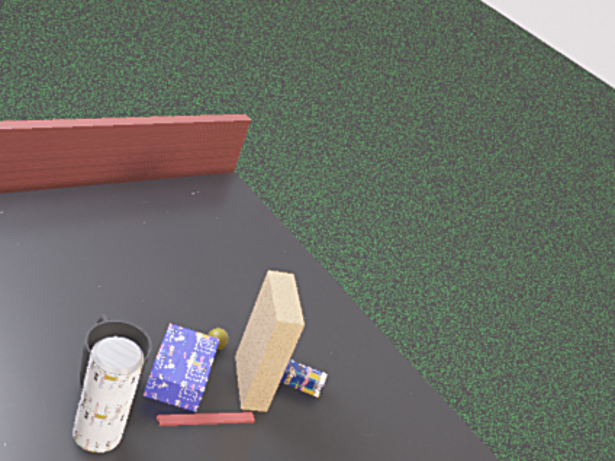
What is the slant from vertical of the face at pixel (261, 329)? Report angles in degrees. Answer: 0°
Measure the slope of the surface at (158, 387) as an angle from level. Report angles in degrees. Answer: 90°
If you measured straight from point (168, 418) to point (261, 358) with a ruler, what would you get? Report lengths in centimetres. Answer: 13.1 cm
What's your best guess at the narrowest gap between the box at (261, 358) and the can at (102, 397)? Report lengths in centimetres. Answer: 15.7 cm
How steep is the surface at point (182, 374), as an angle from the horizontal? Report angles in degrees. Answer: 0°
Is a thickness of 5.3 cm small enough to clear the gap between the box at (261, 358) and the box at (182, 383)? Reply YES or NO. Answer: NO
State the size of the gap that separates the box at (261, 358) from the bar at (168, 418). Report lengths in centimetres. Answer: 0.7 cm
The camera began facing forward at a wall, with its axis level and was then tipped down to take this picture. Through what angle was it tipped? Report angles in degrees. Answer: 32°
